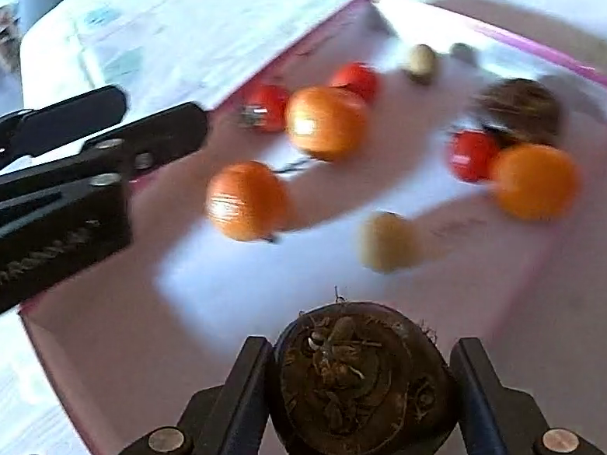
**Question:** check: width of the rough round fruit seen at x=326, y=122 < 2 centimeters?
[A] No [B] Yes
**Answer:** [A]

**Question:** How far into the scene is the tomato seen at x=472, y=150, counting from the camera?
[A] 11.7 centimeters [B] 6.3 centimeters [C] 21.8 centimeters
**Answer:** [C]

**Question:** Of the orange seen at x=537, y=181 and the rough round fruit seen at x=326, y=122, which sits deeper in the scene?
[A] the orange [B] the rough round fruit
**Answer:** [B]

